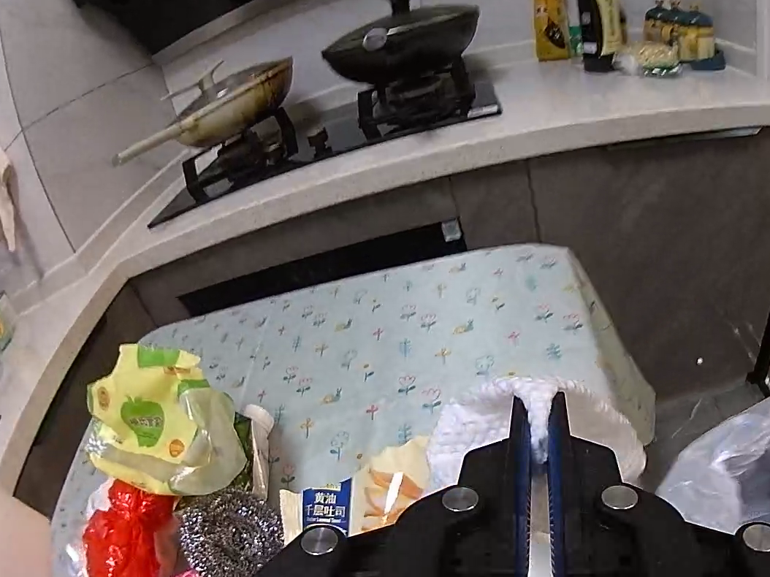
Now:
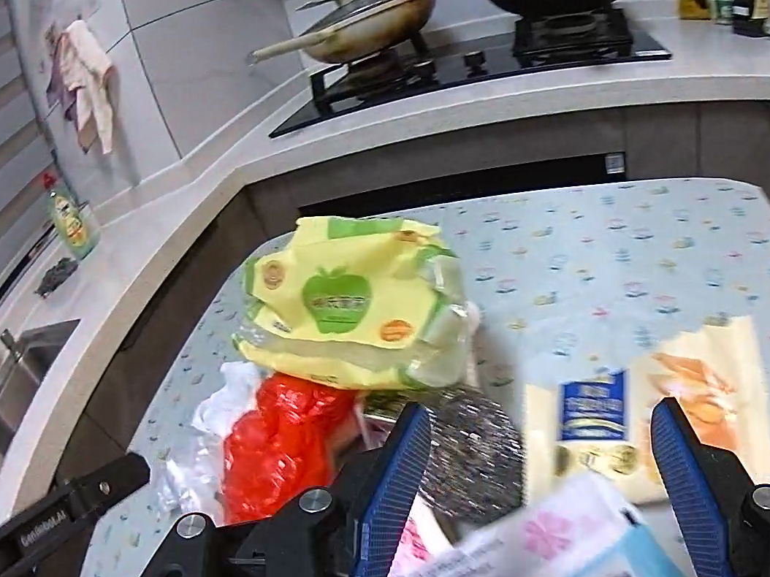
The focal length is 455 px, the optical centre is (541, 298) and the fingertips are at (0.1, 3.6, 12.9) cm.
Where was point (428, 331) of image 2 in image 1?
[190, 451]
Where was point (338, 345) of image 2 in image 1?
[146, 457]
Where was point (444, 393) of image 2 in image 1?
[213, 498]
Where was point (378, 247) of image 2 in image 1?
[156, 381]
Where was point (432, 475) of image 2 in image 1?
[202, 565]
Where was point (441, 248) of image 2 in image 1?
[195, 380]
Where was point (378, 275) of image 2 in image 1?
[164, 401]
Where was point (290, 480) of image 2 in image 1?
[118, 567]
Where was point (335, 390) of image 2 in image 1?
[148, 494]
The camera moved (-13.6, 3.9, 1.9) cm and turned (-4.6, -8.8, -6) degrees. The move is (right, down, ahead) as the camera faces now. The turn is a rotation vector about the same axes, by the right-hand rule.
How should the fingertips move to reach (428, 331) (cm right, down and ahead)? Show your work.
In image 1: (190, 451)
Lens distortion: too large to triangulate
Depth ≈ 22.6 cm
Right of the camera = (x - centre x) · depth / focal length = (428 - 541) · 22.6 / 455 = -5.6 cm
Down from the camera = (y - centre y) · depth / focal length = (331 - 298) · 22.6 / 455 = 1.6 cm
Offset = (right, down, depth) - fingertips = (-5.6, 1.6, 22.6) - (0.1, 3.6, 12.9) = (-5.7, -2.0, 9.7) cm
Between the fingers? no
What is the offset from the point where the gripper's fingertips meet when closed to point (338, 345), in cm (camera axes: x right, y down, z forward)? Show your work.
In image 1: (146, 457)
Lens distortion: too large to triangulate
Depth ≈ 24.0 cm
Right of the camera ≈ -11.6 cm
Down from the camera ≈ 2.7 cm
Offset = (right, down, depth) - fingertips = (-11.6, 2.7, 24.0) - (0.1, 3.6, 12.9) = (-11.7, -0.9, 11.1) cm
Between the fingers? no
